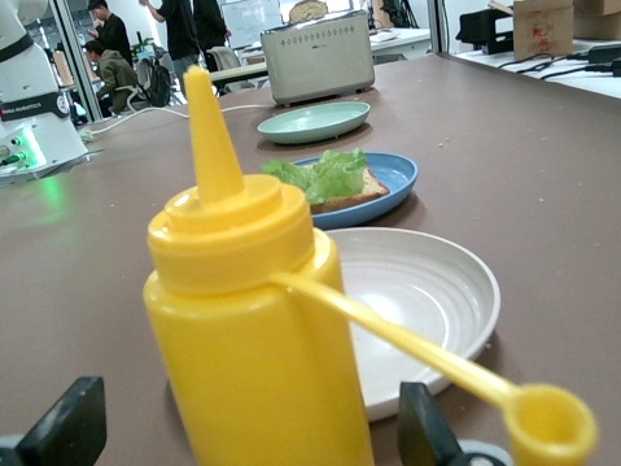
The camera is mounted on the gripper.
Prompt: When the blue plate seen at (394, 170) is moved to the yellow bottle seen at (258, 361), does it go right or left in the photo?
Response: Left.

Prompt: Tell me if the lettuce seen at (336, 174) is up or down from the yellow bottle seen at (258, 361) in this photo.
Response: Up.

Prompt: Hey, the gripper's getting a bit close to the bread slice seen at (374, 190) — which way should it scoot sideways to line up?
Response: Right.

